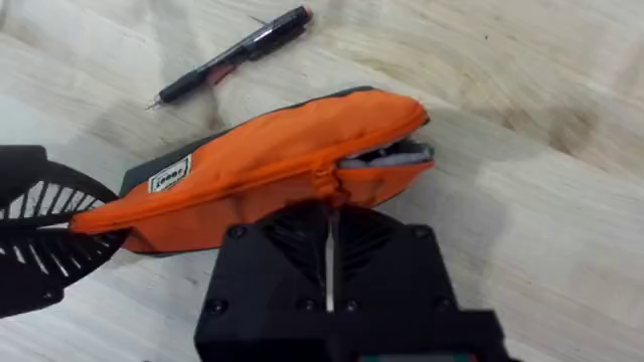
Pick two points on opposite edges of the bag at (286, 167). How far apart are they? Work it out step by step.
Physical size ≈ 19.4 cm
Opposite edges: (70, 225), (407, 136)
Apparent size = √((407 − 70)² + (225 − 136)²) = 349 px
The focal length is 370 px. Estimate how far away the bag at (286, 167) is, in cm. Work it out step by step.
Depth = focal length × physical size / apparent size = 370 × 19.4 / 349 = 20.6 cm
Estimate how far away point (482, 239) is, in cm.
27.1
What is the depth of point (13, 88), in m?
0.30
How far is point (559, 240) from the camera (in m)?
0.27
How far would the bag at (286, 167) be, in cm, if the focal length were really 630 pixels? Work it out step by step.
Depth = focal length × physical size / apparent size = 630 × 19.4 / 349 = 35.0 cm
